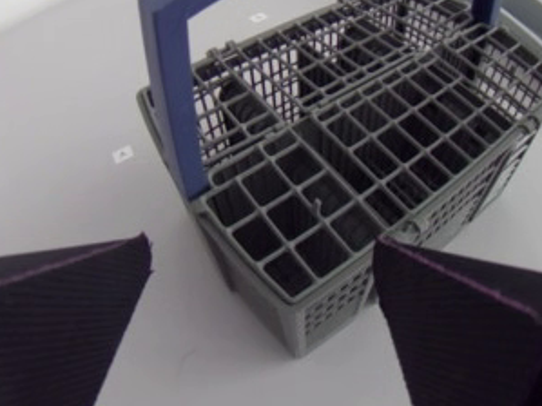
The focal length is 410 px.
Which of the surface at (343, 383) and the surface at (486, 251) is the camera farther from?
surface at (486, 251)
Say the depth of the surface at (343, 106). Answer in metres. No need to be exact.
0.20
Distance between the surface at (343, 106) and the surface at (29, 388) please
Answer in metres. No need to be exact.
0.18
